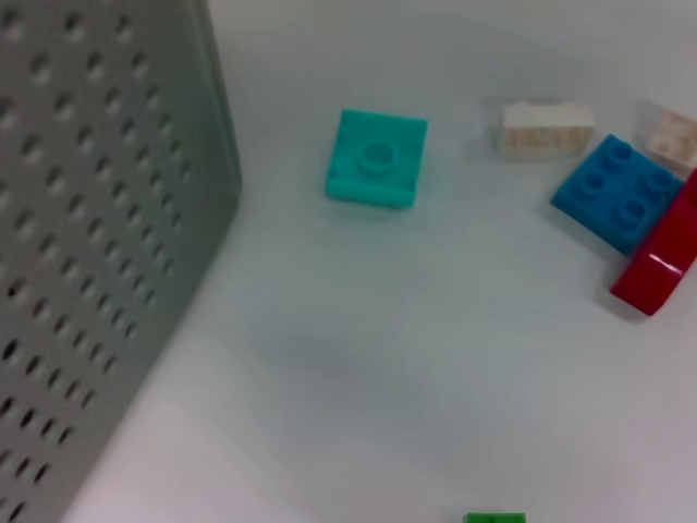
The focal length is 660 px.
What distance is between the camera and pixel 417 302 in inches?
8.70

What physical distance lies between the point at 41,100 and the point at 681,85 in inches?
9.20

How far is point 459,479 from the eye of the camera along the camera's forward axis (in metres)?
0.197

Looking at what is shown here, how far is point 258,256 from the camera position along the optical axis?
0.230 m

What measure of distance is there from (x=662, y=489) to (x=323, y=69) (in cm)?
18.8

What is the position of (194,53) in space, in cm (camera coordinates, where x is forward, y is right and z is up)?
(16.0, -3.5, 5.1)

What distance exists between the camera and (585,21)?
27.1 cm

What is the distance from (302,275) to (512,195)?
0.263ft

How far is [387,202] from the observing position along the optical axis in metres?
0.231

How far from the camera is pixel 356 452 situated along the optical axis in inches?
7.93

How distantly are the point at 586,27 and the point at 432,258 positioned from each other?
12.2 centimetres

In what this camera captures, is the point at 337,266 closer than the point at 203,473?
No

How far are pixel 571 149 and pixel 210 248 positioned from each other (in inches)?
5.25

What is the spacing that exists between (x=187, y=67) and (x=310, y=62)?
114 mm

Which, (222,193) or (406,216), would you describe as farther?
(406,216)

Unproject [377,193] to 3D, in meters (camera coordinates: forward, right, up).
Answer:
(0.229, 0.012, 0.025)

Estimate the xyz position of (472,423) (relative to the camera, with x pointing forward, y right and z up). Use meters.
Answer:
(0.204, 0.040, -0.048)

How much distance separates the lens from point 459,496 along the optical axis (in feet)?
0.641

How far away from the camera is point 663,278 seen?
0.211 meters

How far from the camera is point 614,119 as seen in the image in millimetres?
250
